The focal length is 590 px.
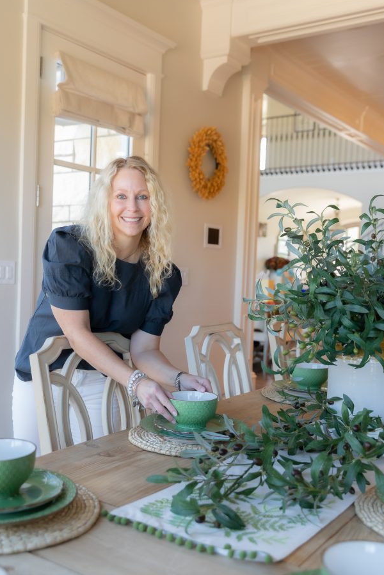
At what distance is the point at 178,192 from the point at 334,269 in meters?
2.77

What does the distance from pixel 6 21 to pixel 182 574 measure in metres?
2.73

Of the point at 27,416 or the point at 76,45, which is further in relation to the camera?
the point at 76,45

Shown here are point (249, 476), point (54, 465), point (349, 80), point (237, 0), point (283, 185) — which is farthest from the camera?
point (283, 185)

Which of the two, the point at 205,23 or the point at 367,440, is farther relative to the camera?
the point at 205,23

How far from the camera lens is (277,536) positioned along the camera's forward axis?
2.73 ft

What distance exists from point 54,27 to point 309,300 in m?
2.37

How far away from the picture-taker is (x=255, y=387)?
18.2 feet

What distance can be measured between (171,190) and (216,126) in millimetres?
728

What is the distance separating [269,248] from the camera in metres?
14.8

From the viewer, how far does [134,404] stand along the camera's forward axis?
1.69 metres

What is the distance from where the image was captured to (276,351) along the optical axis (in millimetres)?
1334

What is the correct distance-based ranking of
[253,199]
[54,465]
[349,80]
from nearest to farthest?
[54,465] → [253,199] → [349,80]

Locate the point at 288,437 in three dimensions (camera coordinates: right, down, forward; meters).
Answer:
(0.19, 0.29, 1.13)

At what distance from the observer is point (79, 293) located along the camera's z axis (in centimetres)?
171

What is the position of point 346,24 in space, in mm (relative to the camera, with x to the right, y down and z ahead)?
(954, -1623, 3713)

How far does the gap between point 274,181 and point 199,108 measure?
9.03 metres

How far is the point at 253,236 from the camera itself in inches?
183

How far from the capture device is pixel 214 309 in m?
4.36

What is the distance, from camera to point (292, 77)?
5.18 meters

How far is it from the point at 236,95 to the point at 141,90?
113 centimetres

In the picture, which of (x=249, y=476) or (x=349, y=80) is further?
(x=349, y=80)

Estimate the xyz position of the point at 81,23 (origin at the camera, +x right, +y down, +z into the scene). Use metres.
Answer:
(-0.58, -1.40, 3.15)
